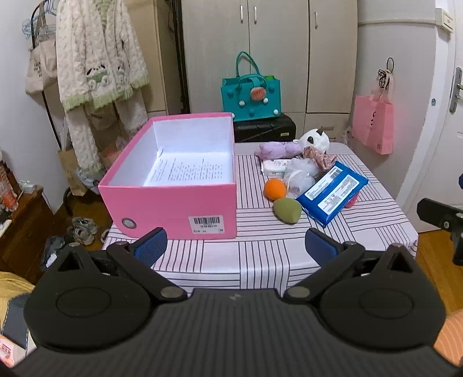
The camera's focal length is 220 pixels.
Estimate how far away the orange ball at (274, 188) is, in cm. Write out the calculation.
Actual size ≈ 4.3 cm
Endpoints: (263, 193), (285, 184)
Size in pixels = √((285 - 263)² + (193 - 184)²) = 24 px
Depth = focal length × actual size / size in pixels = 220 × 4.3 / 24 = 39.4 cm
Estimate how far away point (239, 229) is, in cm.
35.1
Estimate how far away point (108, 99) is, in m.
0.82
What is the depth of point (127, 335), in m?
0.04
